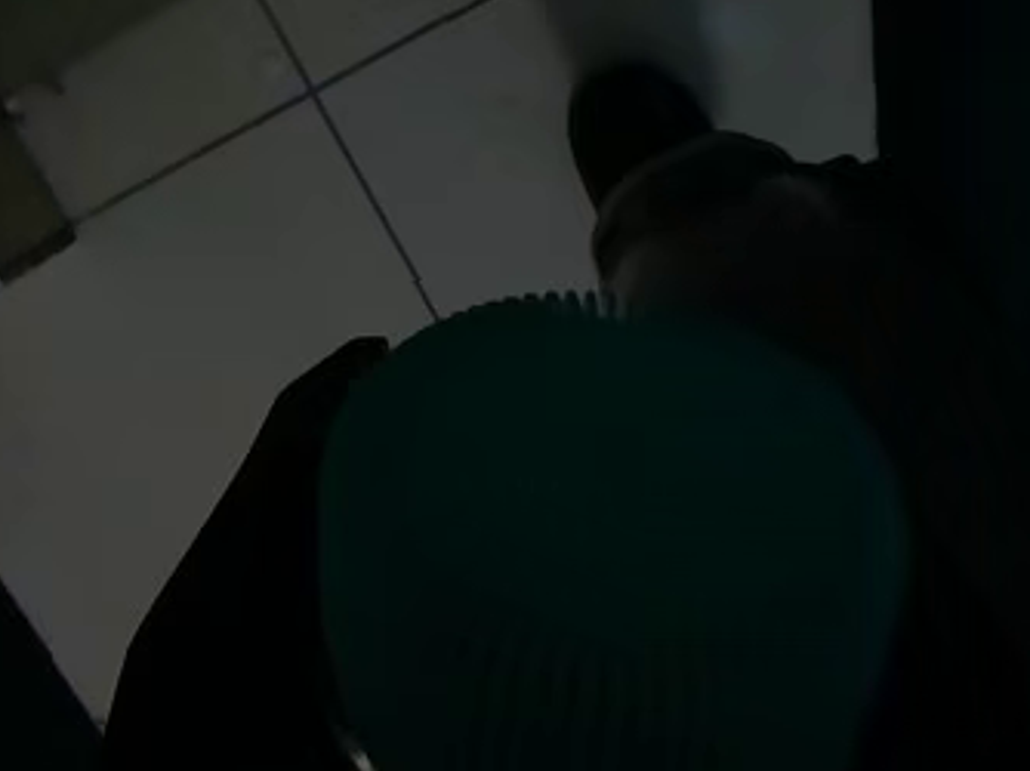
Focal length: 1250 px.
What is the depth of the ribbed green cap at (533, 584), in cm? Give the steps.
Real size ≈ 3.1 cm
Opposite edges: (321, 545), (885, 649)
Size in pixels = √((885 - 321)² + (649 - 545)²) = 574 px
Depth = focal length × real size / size in pixels = 1250 × 3.1 / 574 = 6.8 cm
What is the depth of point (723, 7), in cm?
60.4
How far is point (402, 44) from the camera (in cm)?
61.7
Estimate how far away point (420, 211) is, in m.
0.636
